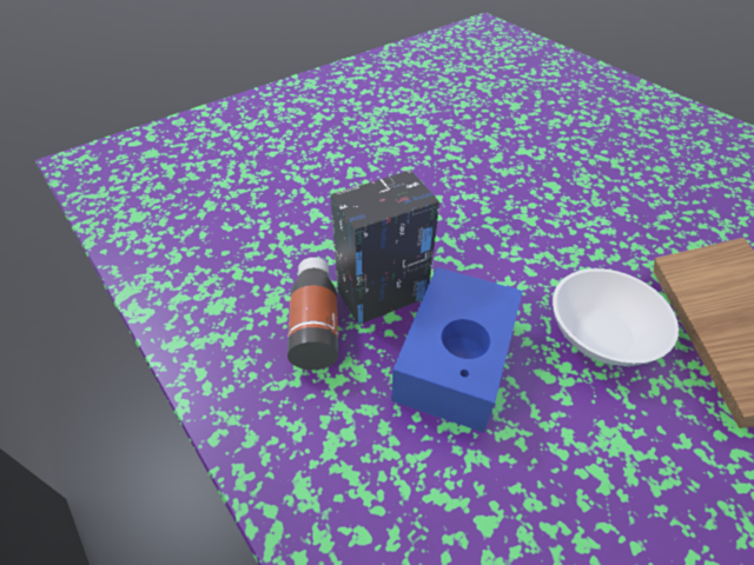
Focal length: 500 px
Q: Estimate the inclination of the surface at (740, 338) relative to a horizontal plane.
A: 19°
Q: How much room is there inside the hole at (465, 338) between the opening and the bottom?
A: 2.6 centimeters
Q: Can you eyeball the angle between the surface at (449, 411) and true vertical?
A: 0°
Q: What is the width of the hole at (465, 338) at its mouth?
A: 4.0 centimeters
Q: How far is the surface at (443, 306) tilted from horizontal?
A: 0°
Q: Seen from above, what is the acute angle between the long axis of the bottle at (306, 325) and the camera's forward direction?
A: 5°
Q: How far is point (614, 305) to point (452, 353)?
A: 17.7 centimeters
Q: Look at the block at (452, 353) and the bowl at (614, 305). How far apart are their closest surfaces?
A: 3.0 centimeters
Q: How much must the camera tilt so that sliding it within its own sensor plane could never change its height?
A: 42°
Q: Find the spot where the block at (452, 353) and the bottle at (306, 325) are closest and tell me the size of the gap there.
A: 5.3 centimeters
